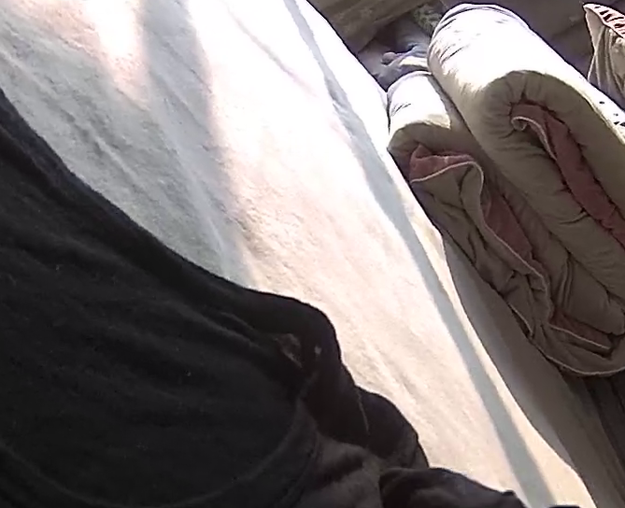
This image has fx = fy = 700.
**Question:** nearer the camera? the surface at (281,151) or the surface at (27,415)
Reply in plain English.
**Answer:** That would be the surface at (27,415).

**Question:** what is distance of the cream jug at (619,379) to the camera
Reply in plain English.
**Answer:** I can't see the cream jug here.

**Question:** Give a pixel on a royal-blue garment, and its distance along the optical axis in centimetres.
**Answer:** I can't find the royal-blue garment in this picture.

**Question:** Along the viewing direction, how far away is the black knit garment at (1,297)? Reply in plain English.
**Answer:** The depth is 16.2cm.

